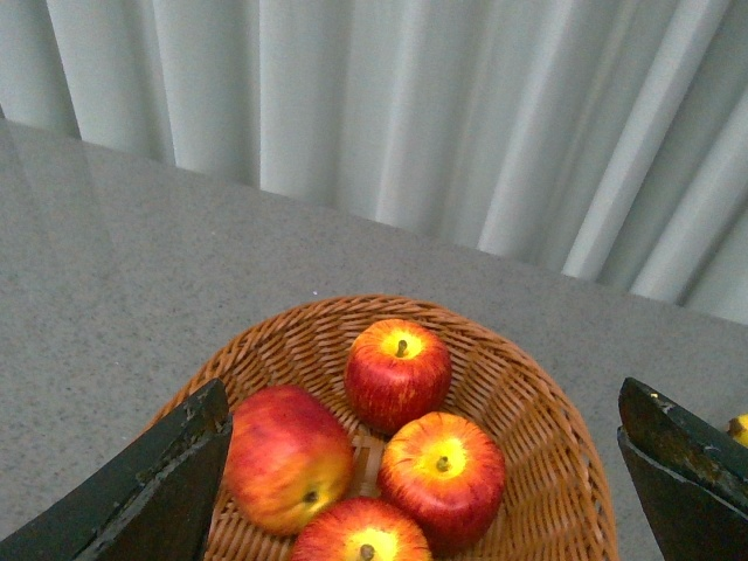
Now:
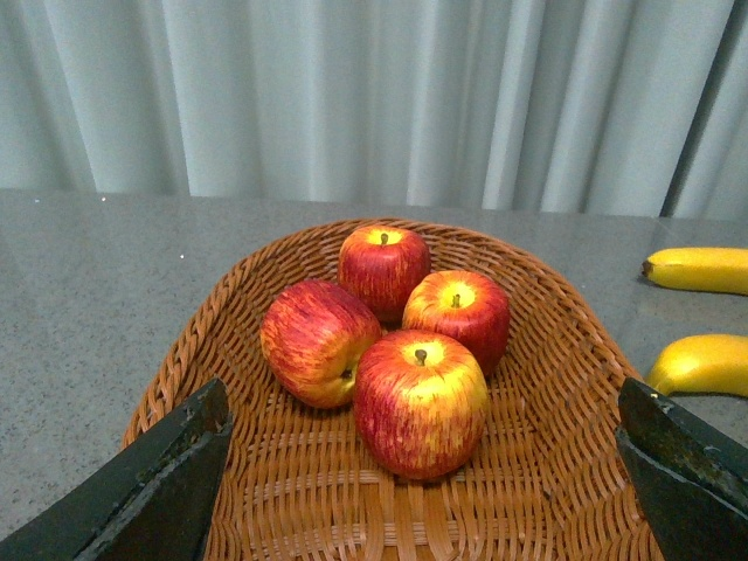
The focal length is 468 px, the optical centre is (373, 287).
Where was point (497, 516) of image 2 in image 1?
out of view
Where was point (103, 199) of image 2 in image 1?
[179, 174]
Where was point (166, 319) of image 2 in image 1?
[177, 352]
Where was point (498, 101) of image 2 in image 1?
[611, 162]
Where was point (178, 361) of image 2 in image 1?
hidden
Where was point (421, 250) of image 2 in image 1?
[436, 376]
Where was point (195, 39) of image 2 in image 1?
[288, 34]
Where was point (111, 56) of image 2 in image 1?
[206, 37]
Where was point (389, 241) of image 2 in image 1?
[407, 351]
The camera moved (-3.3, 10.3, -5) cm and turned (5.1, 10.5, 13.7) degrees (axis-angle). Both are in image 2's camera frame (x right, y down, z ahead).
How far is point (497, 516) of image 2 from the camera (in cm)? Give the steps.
Same point in image 1: out of view, so can't triangulate
Estimated depth ≈ 23.0 cm
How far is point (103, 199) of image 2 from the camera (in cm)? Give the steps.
Same point in image 1: (179, 174)
Lens distortion: small
With the camera's turn undone = (179, 174) rotated by (-5.1, -10.5, -13.7) degrees = (54, 272)
Shift in y = 272 - 199 = 73 px
Pixels from centre = 272 - 287 = -15 px
Depth = (focal length · move down - pixels from centre · move ahead) / shift = (468 · 10.3 - (-15) · (-5)) / 73 = (4820.4 - 75) / 73 = 4745.4 / 73 = 65.0 cm
